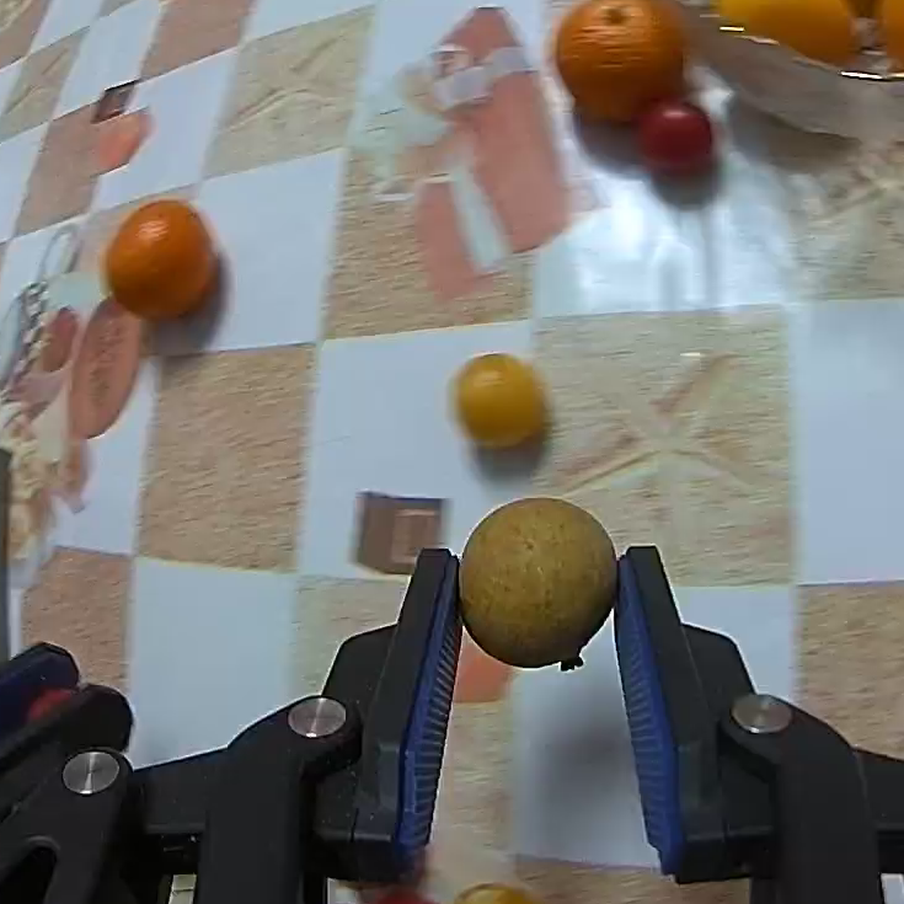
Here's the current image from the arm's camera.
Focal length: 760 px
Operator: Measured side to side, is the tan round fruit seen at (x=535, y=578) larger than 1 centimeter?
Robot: Yes.
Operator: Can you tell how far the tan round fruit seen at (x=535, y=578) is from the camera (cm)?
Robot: The camera is 10.9 centimeters from the tan round fruit seen at (x=535, y=578).
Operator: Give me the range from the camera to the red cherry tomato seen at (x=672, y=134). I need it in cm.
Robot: I'd estimate 18.0 centimeters.
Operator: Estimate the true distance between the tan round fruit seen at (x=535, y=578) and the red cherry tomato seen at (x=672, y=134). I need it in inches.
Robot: 4.7 inches or so.
